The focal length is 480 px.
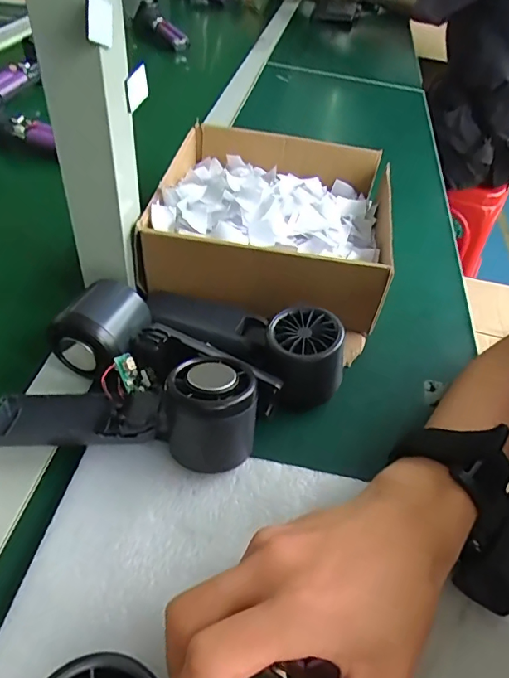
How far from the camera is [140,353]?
337 mm

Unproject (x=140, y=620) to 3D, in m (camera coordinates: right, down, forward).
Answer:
(-0.057, 0.141, 0.239)

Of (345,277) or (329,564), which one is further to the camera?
(345,277)

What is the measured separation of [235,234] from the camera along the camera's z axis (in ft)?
1.27

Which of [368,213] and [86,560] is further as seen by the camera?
[368,213]

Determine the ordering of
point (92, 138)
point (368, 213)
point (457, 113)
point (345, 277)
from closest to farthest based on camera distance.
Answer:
point (92, 138) < point (345, 277) < point (368, 213) < point (457, 113)

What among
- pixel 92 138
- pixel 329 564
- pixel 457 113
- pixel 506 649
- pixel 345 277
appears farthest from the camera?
pixel 457 113

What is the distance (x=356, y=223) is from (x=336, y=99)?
2.055 feet

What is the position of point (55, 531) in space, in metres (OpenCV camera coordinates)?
(-0.110, 0.106, 0.264)

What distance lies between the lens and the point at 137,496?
285mm

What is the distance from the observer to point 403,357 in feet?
1.31

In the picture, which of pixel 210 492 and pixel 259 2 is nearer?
pixel 210 492

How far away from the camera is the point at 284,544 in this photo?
0.660 ft

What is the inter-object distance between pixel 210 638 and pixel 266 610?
0.073 feet

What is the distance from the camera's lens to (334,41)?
124.0cm

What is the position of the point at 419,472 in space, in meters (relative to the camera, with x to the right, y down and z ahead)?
(0.086, 0.069, 0.247)

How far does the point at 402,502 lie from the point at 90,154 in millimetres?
281

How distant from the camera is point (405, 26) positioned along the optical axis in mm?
1188

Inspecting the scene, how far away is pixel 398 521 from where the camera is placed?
220 mm

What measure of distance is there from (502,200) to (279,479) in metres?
1.28

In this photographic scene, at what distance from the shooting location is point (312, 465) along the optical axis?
0.31 metres

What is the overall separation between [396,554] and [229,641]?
0.08 m

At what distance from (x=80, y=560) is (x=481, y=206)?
1346 millimetres
